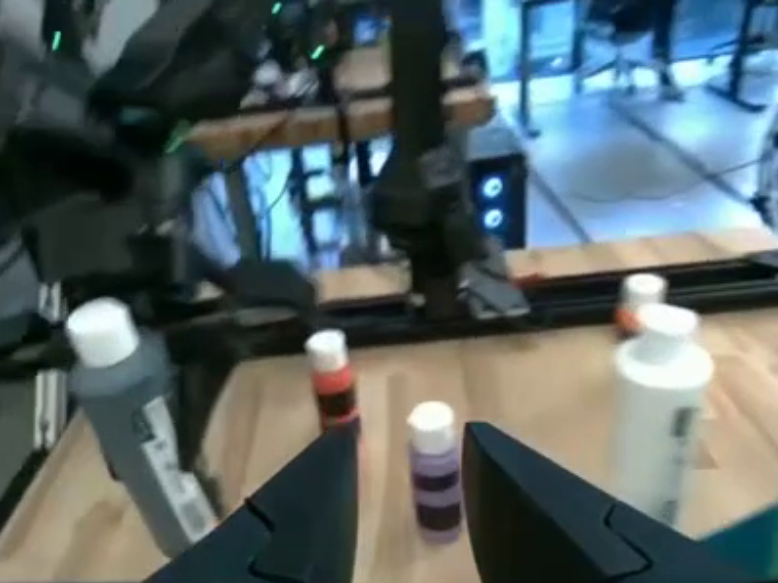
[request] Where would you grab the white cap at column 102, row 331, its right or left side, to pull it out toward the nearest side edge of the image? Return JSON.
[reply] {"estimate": "left"}
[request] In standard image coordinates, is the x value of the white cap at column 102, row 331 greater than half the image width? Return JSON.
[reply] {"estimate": "no"}
